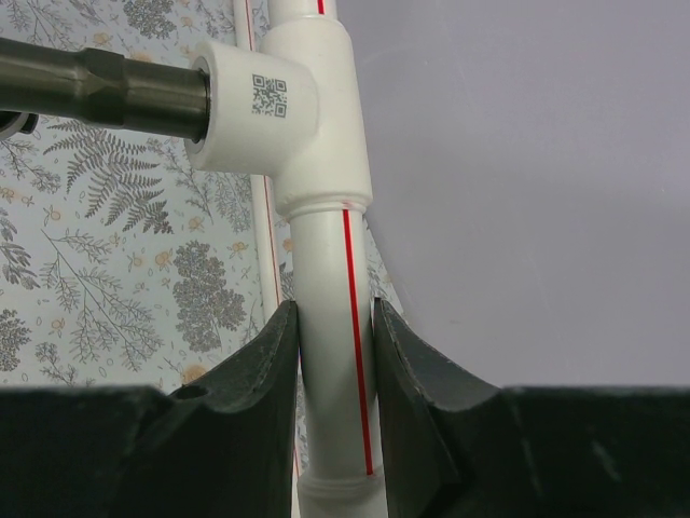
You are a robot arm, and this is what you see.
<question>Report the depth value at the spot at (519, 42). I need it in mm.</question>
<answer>around 456 mm</answer>
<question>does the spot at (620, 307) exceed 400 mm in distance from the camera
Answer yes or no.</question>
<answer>yes</answer>
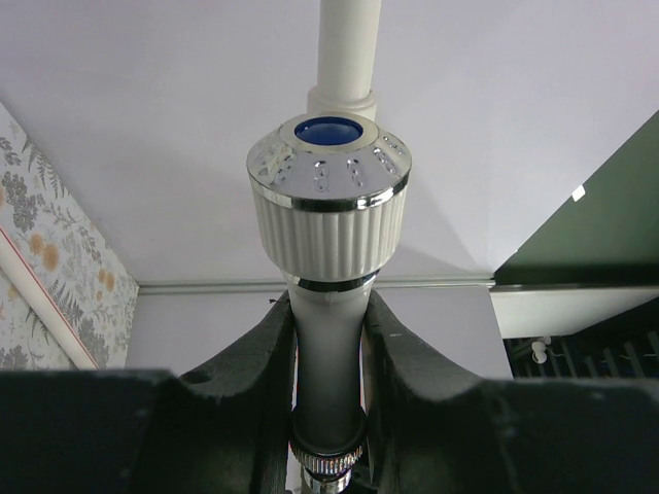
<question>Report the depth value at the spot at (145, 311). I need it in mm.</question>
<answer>around 982 mm</answer>
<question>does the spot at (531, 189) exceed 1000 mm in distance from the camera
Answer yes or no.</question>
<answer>no</answer>
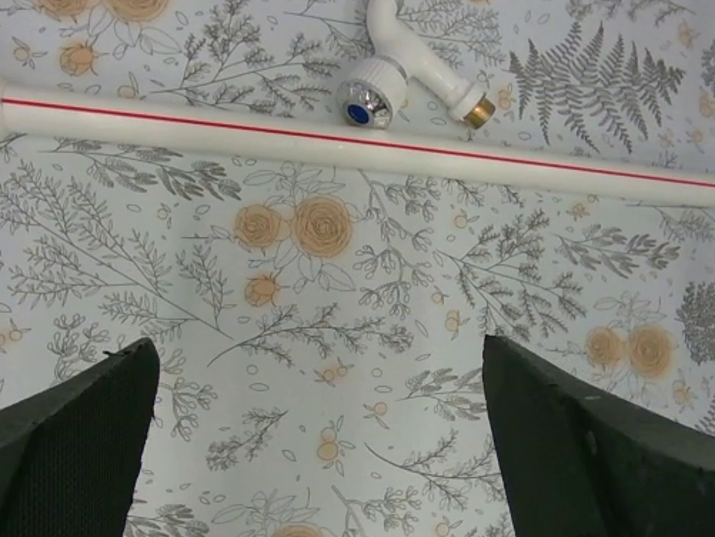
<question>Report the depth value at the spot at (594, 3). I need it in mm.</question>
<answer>around 433 mm</answer>
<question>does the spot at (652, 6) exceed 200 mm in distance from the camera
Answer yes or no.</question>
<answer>yes</answer>
